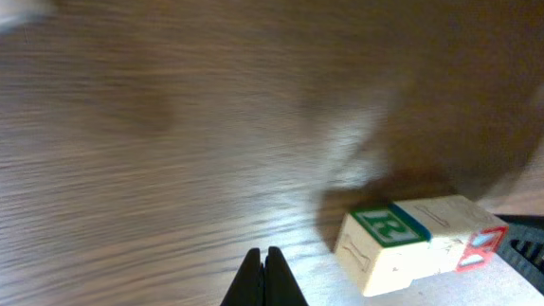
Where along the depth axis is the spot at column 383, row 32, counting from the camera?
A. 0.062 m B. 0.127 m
B
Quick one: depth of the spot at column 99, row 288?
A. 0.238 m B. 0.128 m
B
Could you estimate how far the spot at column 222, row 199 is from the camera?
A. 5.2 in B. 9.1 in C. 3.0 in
A
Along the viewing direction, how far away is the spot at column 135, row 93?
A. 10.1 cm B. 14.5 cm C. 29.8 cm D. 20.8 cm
A
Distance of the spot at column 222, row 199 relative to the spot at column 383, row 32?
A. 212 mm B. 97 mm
B
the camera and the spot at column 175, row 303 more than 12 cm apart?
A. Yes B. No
A
